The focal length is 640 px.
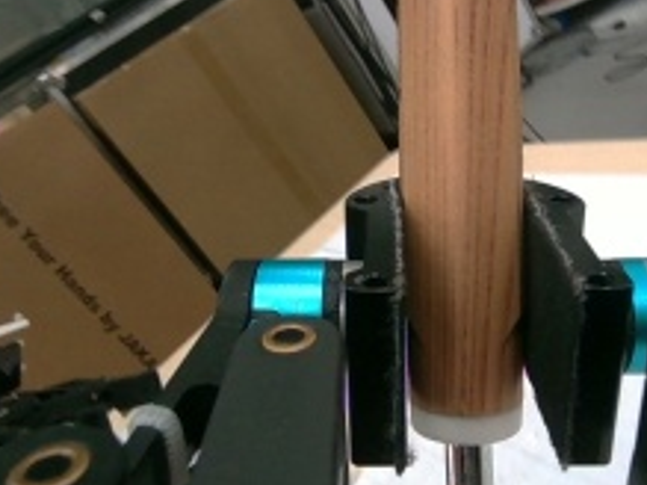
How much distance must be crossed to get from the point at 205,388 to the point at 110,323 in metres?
2.088

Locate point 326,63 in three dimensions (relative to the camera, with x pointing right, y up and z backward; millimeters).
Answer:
(15, 623, -2220)

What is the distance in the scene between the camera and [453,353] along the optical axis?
88 millimetres

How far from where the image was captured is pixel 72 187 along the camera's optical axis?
1.951 m

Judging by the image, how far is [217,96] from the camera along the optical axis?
81.70 inches

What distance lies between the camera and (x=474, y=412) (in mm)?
88

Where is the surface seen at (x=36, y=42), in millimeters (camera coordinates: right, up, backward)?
(-523, 369, -1225)

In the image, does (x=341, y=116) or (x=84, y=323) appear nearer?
(x=84, y=323)

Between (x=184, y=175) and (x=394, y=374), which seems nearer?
(x=394, y=374)

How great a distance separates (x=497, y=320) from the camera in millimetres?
87

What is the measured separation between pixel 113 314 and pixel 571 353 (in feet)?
6.868

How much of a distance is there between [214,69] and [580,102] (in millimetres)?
1221

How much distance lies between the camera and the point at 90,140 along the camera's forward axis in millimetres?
2087

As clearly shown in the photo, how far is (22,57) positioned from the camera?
121.3cm

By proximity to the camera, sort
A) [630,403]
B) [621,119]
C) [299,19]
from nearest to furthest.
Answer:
[630,403] < [621,119] < [299,19]

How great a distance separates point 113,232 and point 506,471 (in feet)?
6.048

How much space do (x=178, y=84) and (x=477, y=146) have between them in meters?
2.052

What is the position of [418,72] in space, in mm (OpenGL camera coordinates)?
(14, 24, -89)

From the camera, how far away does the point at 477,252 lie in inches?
3.40

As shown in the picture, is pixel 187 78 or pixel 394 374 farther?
pixel 187 78

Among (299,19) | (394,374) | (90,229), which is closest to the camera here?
(394,374)

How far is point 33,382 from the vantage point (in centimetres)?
197.8

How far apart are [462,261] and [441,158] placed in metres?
0.014
